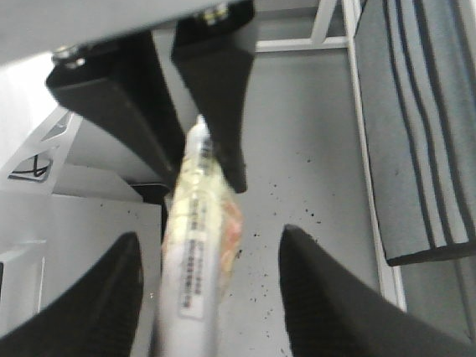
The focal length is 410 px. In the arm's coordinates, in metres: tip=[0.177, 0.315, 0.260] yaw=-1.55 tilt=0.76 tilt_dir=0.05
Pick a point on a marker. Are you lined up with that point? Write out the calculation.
Marker: pixel (195, 240)
Where the gripper would land if it went straight down: (213, 258)
Offset right in the picture ≈ -0.005 m
Offset up in the picture ≈ 0.003 m
Picture right, in the arm's axes = (cos(yaw), sin(yaw)) = (cos(-1.55), sin(-1.55)) = (0.021, -1.000)
Picture up, in the arm's axes = (-sin(yaw), cos(yaw)) = (1.000, 0.021)
Move = offset right × picture right + offset up × picture up = -0.005 × (0.021, -1.000) + 0.003 × (1.000, 0.021) = (0.003, 0.005) m
New position = tip + move = (0.177, 0.315) + (0.003, 0.005) = (0.180, 0.320) m
Distance to move = √(0.003² + 0.005²) = 0.006 m
Lined up (within 0.02 m)? 0.006 < 0.02, so yes
